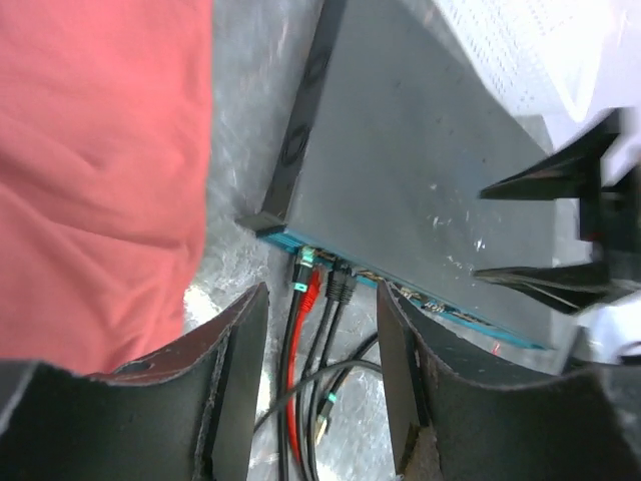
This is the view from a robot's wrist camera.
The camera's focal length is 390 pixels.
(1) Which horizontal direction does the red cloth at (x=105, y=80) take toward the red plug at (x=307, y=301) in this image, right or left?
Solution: right
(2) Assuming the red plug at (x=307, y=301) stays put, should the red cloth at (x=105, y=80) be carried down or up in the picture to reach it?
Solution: down
